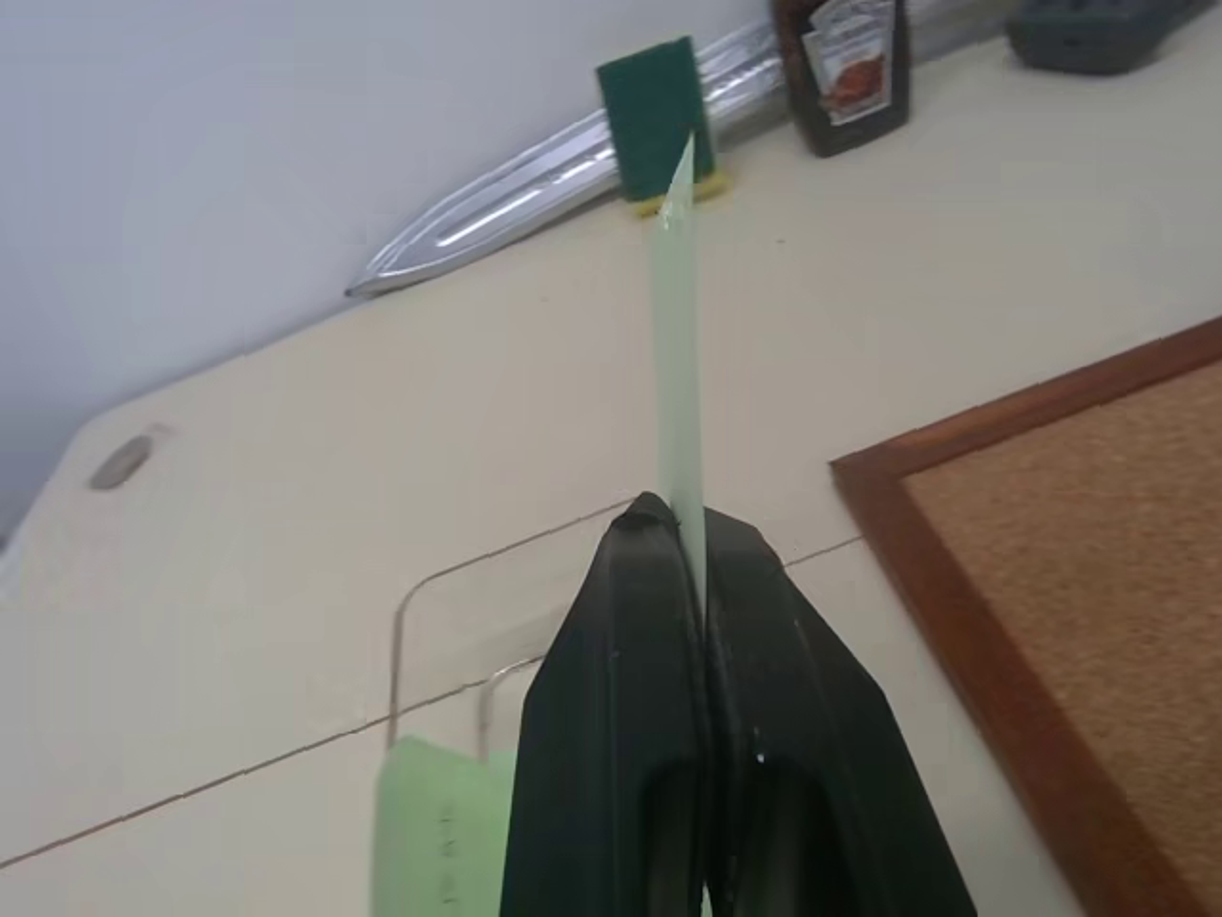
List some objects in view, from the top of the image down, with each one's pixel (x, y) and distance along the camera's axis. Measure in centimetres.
- brown sauce bottle: [846, 63], 44.9 cm
- green sponge: [653, 96], 48.2 cm
- cork board: [1056, 547], 22.3 cm

